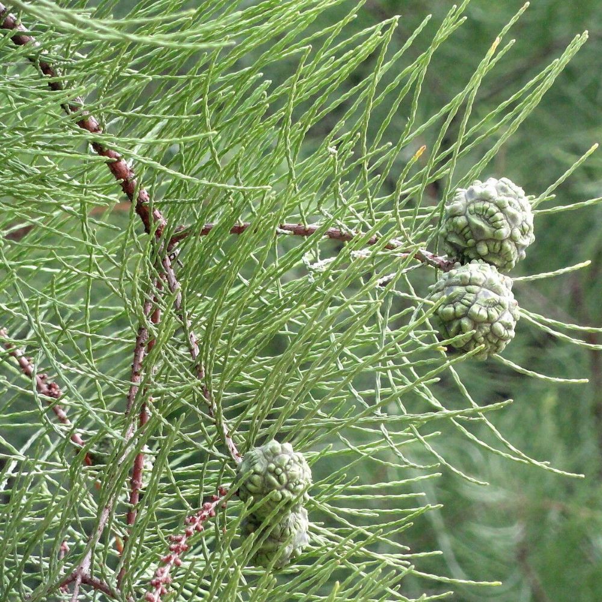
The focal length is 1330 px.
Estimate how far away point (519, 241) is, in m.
0.313
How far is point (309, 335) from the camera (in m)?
0.289
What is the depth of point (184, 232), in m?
0.319
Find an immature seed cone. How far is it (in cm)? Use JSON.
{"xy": [476, 306], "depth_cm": 29.6}
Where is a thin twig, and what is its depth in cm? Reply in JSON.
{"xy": [143, 416], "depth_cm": 32.8}
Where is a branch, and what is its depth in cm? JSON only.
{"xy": [329, 233], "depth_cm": 32.9}
